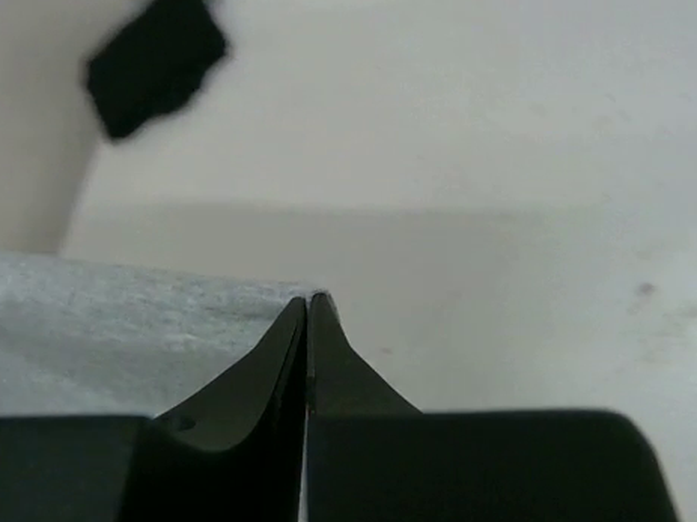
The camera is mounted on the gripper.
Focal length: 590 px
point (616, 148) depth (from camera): 18.3 in.
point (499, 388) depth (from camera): 17.6 in.
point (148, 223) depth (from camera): 29.4 in.
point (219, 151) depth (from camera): 28.5 in.
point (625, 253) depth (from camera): 17.1 in.
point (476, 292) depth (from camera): 19.0 in.
